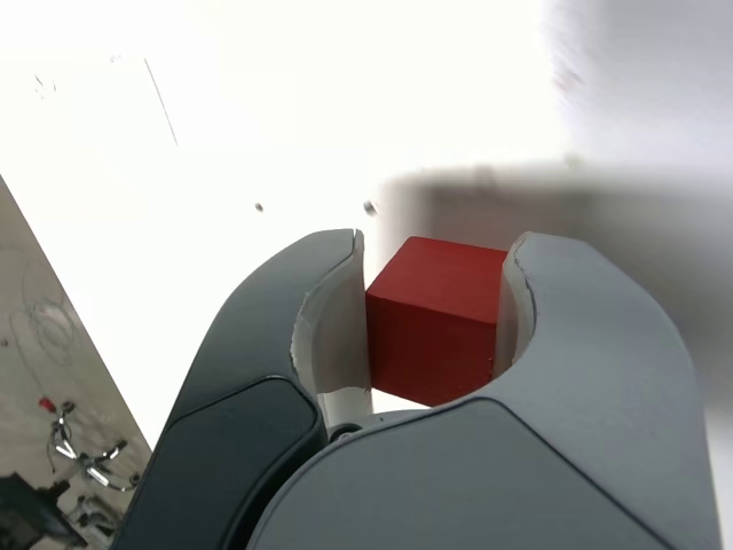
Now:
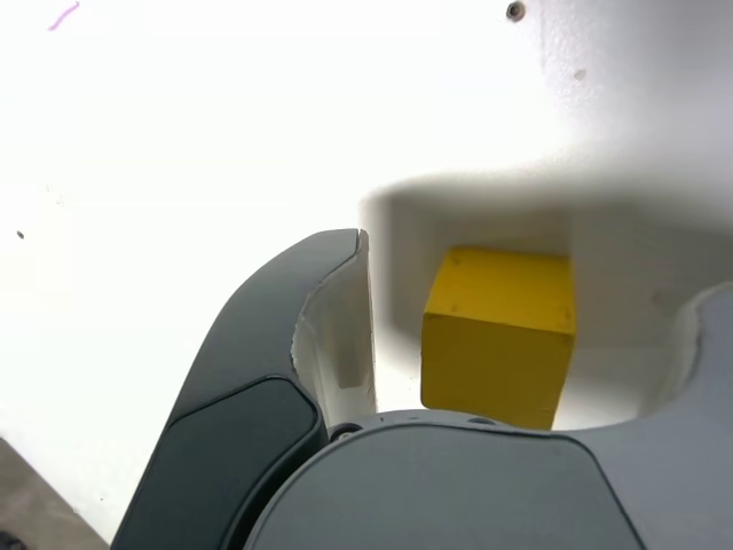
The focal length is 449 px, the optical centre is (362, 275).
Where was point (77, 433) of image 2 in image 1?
hidden
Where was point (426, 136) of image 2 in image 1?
out of view
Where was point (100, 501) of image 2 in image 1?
hidden
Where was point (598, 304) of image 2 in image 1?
out of view
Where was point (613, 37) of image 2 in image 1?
out of view
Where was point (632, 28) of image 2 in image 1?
out of view
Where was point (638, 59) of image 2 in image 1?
out of view
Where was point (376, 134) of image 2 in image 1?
out of view
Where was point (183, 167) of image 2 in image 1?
out of view
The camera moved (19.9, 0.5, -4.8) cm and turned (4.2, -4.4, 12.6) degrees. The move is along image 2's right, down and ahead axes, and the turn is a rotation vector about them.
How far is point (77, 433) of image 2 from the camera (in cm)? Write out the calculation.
Match in image 1: hidden, so can't triangulate
Depth ≈ 35.9 cm
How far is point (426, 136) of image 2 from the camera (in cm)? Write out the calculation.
Match in image 1: out of view, so can't triangulate
Depth ≈ 13.5 cm
